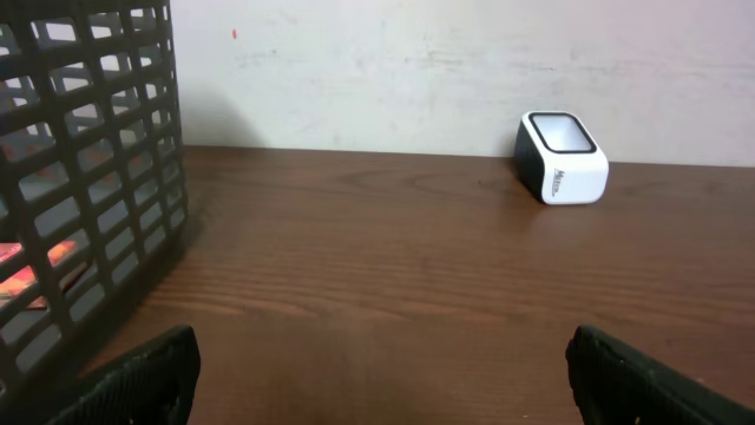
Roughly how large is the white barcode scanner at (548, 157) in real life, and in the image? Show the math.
True span ≈ 11.3 cm
Opposite edges: (514, 157), (605, 157)
Span in pixels = 605 - 514 = 91 px
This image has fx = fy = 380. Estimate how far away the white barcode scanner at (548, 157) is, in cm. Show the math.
Depth = focal length * true span / span in pixels = 380 * 11.3 / 91 = 47.2 cm
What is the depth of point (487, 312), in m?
0.327
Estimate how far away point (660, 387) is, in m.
0.065
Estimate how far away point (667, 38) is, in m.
0.532
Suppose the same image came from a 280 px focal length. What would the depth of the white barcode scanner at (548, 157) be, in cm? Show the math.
Depth = focal length * true span / span in pixels = 280 * 11.3 / 91 = 34.8 cm
